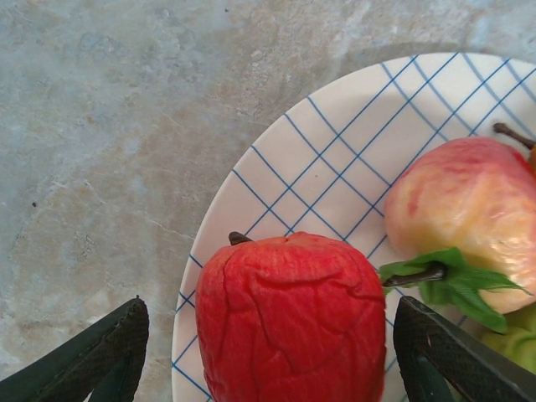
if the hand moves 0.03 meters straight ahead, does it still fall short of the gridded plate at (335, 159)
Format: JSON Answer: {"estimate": true}
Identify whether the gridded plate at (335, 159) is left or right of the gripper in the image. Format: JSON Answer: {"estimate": "right"}
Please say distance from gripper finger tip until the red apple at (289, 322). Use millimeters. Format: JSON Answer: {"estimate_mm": 19}
